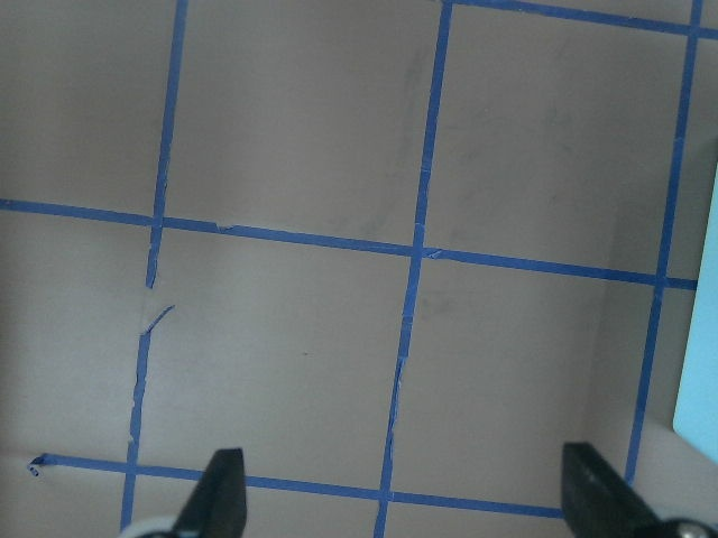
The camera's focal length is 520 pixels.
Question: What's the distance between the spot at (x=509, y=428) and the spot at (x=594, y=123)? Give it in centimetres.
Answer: Somewhere around 30.2cm.

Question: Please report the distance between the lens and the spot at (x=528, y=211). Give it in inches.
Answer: 19.5in or so.

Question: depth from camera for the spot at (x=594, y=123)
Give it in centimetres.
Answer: About 49.1cm from the camera.

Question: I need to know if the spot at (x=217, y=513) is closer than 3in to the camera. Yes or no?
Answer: no

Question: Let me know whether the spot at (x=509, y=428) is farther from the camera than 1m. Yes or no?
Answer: no

